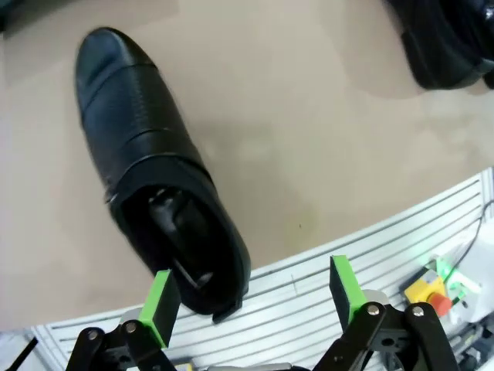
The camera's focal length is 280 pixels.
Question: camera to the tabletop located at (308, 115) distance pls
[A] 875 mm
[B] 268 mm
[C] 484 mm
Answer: B

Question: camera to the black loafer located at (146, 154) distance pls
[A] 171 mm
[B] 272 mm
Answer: A

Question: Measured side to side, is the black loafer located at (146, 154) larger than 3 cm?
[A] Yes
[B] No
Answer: A

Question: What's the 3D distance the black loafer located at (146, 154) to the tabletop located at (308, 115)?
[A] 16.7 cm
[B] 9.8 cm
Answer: A

